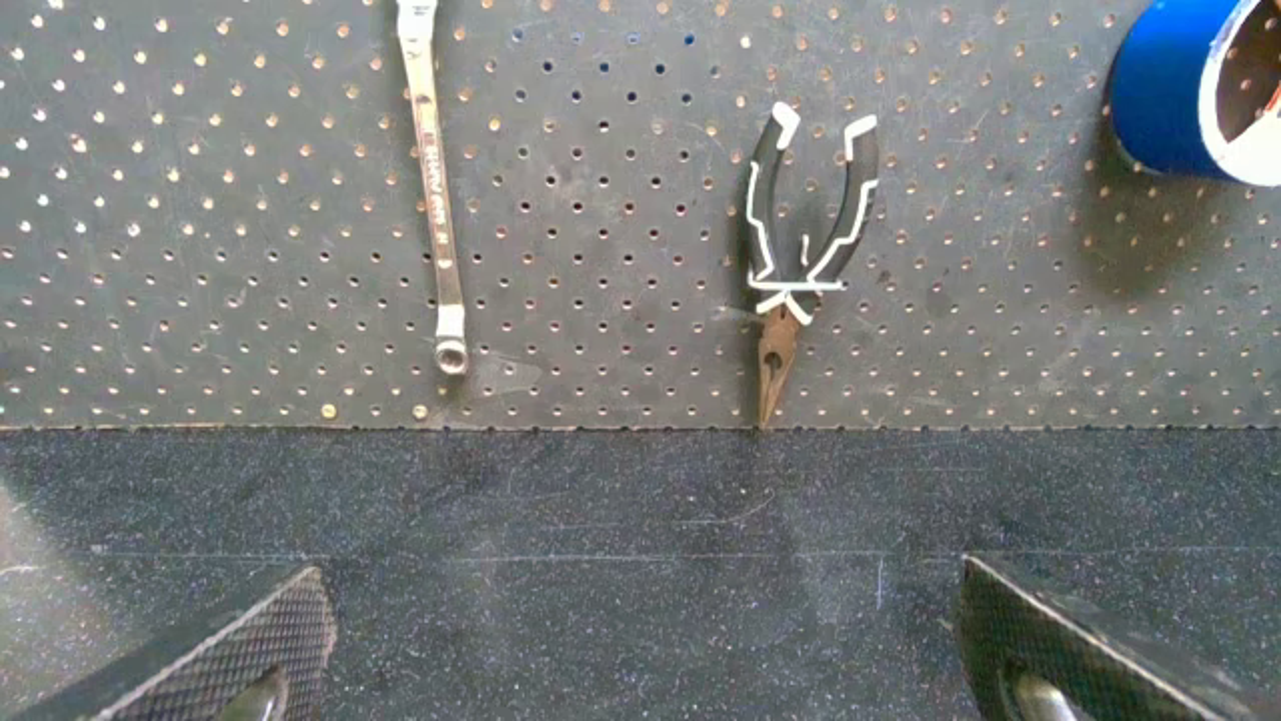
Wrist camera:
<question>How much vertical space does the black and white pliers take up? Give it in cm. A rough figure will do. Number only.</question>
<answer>17</answer>
